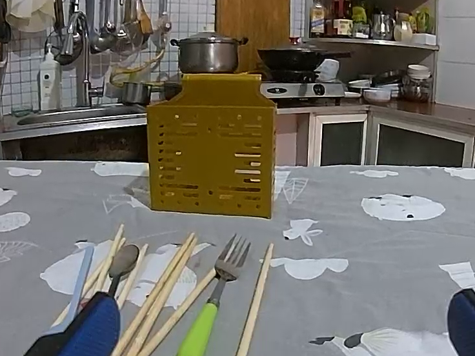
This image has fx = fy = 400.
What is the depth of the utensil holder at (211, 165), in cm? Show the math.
Real span: about 15.4 cm
Opposite edges: (147, 146), (275, 146)
Span in pixels = 275 - 147 = 128 px
Distance = focal length * real span / span in pixels = 400 * 15.4 / 128 = 48.1 cm
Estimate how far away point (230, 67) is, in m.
1.530
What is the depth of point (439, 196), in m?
0.549
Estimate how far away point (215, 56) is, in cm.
148.8
